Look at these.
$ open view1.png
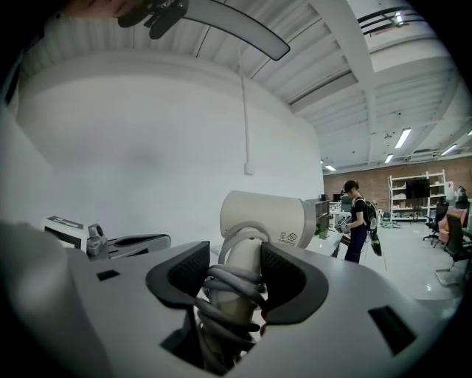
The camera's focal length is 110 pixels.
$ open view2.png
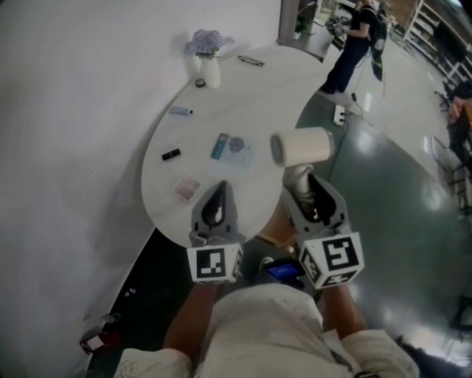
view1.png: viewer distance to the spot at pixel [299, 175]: 134.7 cm
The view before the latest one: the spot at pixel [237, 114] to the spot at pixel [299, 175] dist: 107.2 cm
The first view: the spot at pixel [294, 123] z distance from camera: 142.6 cm
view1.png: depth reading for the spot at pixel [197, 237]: 67.6 cm
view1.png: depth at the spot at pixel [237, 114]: 90.0 cm
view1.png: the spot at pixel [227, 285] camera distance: 7.3 cm
